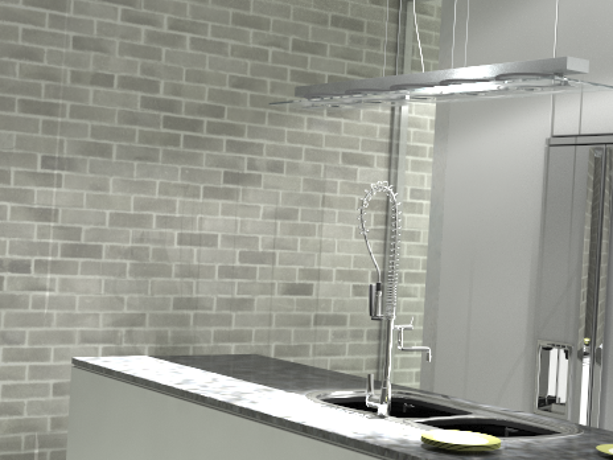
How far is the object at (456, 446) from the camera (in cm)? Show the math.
Endpoints: (421, 443), (500, 446)
Actual size ≈ 21.4 cm
Size in the image = sqrt((500 - 421)^2 + (446 - 443)^2) = 79 px
Focal length ≈ 1170 px
Depth = focal length * actual size / size in the image = 1170 * 21.4 / 79 = 316.9 cm
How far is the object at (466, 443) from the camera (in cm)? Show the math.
Endpoints: (421, 439), (499, 446)
Actual size ≈ 21.5 cm
Size in the image = sqrt((499 - 421)^2 + (446 - 439)^2) = 78 px
Depth = focal length * actual size / size in the image = 1170 * 21.5 / 78 = 322.5 cm
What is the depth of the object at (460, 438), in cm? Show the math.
Endpoints: (421, 436), (501, 441)
Actual size ≈ 21.8 cm
Size in the image = sqrt((501 - 421)^2 + (441 - 436)^2) = 80 px
Depth = focal length * actual size / size in the image = 1170 * 21.8 / 80 = 318.8 cm
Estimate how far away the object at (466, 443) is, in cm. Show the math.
Endpoints: (421, 443), (500, 445)
Actual size ≈ 21.3 cm
Size in the image = sqrt((500 - 421)^2 + (445 - 443)^2) = 79 px
Depth = focal length * actual size / size in the image = 1170 * 21.3 / 79 = 315.5 cm
